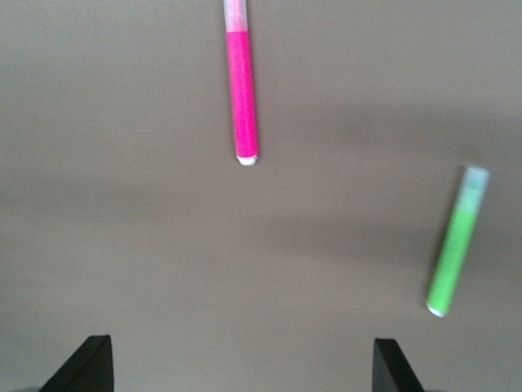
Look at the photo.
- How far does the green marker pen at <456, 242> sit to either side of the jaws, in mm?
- 157mm right.
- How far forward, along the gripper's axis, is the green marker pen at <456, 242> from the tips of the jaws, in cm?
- 19.3cm.
